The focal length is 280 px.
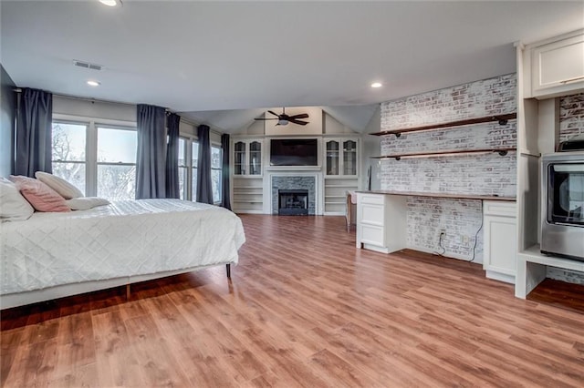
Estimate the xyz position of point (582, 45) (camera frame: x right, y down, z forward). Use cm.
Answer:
(237, -121, 229)

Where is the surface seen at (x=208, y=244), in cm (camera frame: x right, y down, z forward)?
(-81, 49, 273)

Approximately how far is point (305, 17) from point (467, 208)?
3.06 metres

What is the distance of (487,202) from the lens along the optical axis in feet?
9.49

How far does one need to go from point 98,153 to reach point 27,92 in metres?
1.17

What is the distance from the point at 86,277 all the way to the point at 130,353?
33.7 inches

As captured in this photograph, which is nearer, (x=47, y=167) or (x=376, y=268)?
(x=376, y=268)

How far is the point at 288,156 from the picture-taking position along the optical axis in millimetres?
8430

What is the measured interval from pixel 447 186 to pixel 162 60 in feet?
12.6

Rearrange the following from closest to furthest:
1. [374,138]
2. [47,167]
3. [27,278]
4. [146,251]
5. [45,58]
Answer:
1. [27,278]
2. [146,251]
3. [45,58]
4. [47,167]
5. [374,138]

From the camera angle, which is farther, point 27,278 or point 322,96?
point 322,96

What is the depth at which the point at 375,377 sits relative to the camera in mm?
1477

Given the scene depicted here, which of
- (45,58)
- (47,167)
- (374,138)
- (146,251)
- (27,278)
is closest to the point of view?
(27,278)

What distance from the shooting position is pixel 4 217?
6.49 ft

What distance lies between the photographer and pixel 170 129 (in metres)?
5.52

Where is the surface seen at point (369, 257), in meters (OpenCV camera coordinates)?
(1.04, 0.86, 3.79)

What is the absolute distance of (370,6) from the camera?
78.2 inches

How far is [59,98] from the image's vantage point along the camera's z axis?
4.29 meters

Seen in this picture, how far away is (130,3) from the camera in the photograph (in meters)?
1.97

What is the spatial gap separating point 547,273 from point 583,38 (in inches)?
87.3

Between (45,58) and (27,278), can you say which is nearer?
(27,278)

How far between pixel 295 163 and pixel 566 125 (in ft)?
20.3

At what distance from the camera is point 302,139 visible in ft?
27.9
